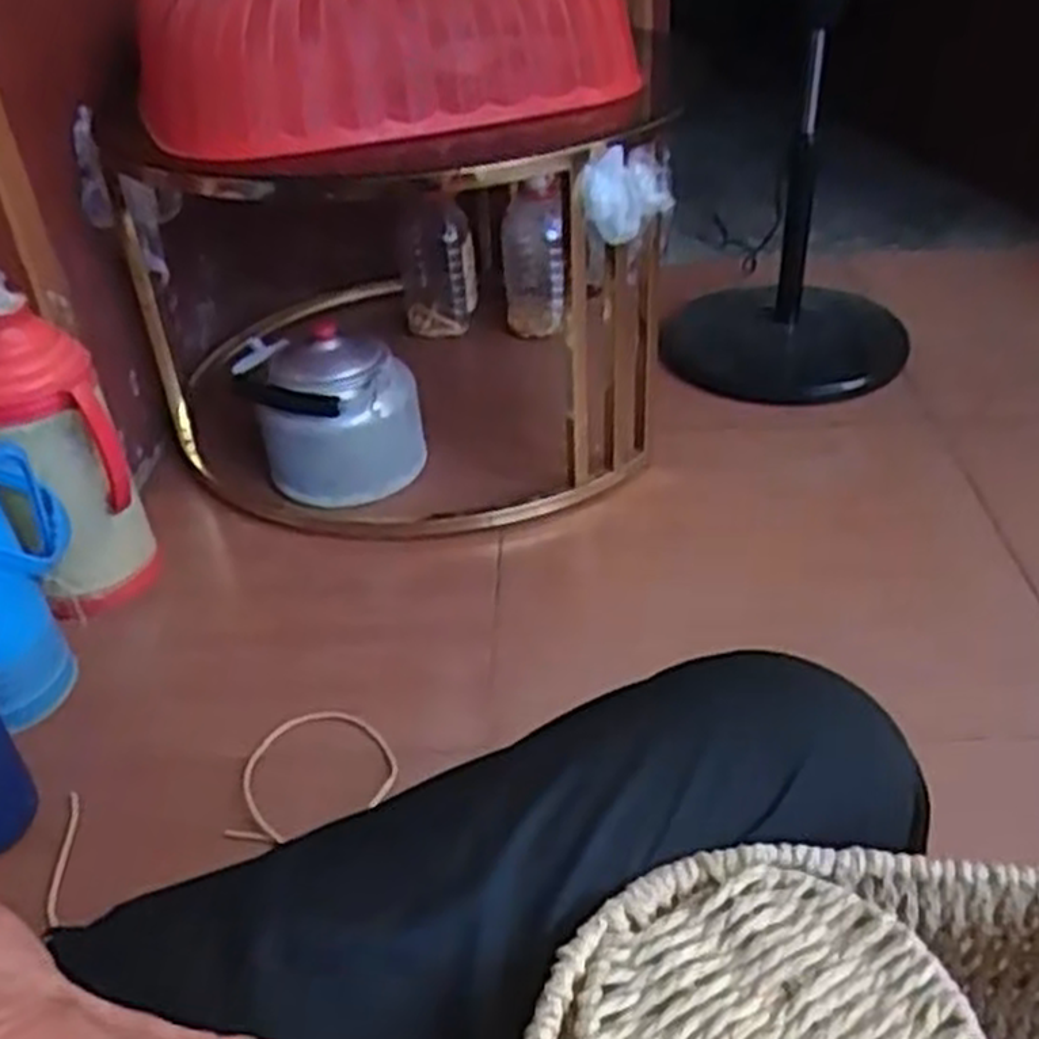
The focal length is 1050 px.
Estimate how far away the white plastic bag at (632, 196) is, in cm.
121.4
